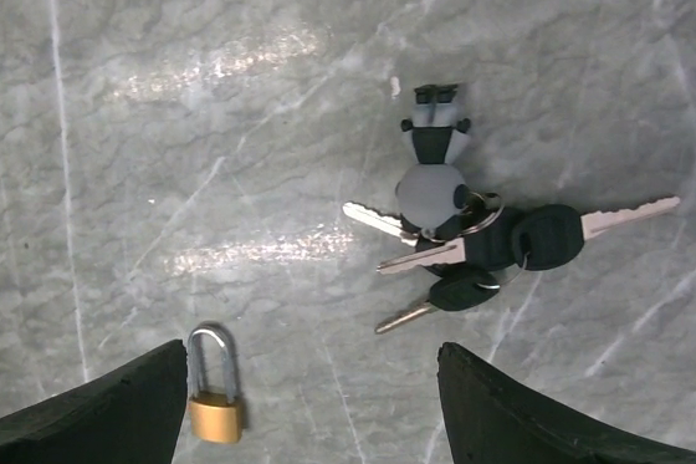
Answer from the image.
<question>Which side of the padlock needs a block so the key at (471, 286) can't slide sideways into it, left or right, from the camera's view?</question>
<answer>right</answer>
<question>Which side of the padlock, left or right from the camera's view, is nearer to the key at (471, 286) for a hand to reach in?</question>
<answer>right</answer>
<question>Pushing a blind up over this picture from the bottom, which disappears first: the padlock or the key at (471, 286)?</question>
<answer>the padlock</answer>
